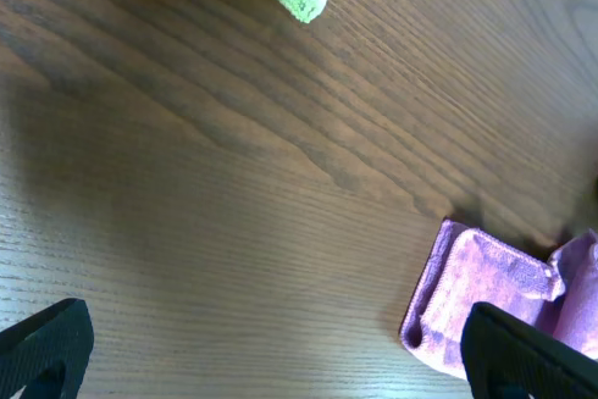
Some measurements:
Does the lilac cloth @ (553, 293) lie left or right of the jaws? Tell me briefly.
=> My answer: right.
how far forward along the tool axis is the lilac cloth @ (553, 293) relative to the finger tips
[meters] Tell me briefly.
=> Looks like 0.230 meters.
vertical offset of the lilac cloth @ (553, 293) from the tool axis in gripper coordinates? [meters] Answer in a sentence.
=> Shift 0.200 meters down.
